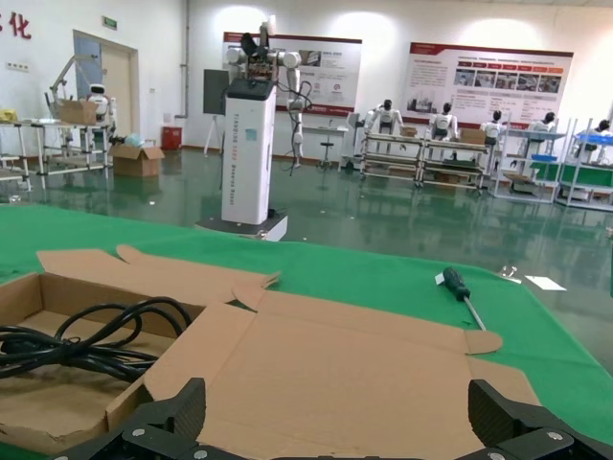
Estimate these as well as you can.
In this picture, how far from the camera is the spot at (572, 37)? Approx. 5.68 meters
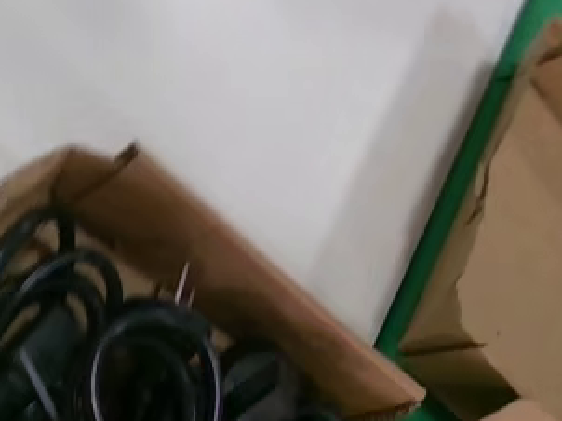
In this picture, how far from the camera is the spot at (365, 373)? Approx. 0.32 meters
